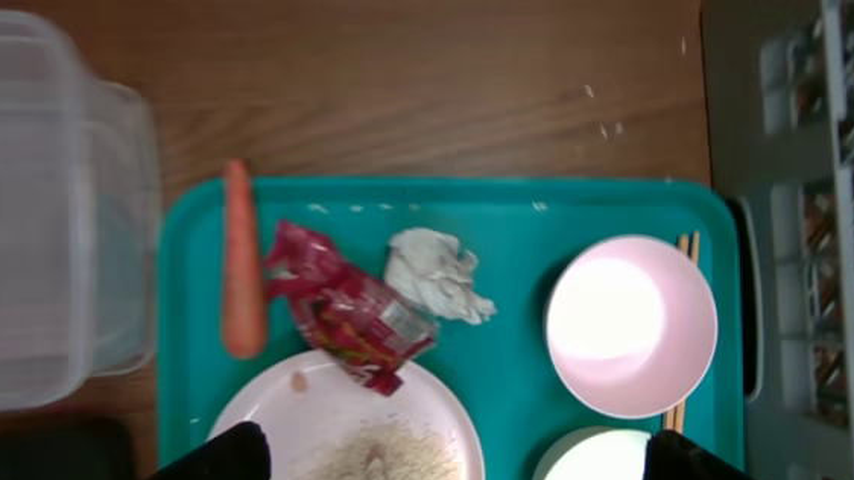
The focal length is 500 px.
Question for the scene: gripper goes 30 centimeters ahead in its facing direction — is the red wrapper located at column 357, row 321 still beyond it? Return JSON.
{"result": false}
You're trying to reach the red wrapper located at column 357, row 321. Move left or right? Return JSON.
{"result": "left"}
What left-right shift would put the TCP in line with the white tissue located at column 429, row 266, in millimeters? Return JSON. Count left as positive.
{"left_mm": 18}
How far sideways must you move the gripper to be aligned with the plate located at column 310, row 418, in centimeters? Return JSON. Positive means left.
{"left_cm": 10.1}
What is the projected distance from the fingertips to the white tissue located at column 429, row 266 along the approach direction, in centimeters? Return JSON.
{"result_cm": 21.6}
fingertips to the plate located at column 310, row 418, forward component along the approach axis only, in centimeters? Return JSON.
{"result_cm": 19.0}
